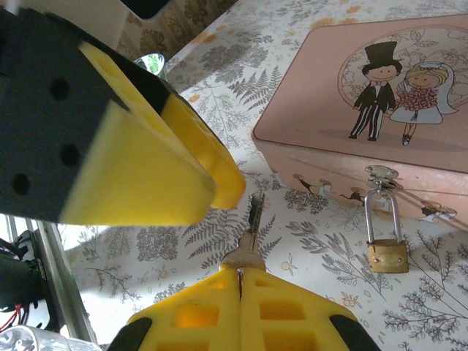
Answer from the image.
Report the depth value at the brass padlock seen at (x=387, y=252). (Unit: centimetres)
23.3 cm or so.

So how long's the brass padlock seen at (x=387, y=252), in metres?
0.073 m.

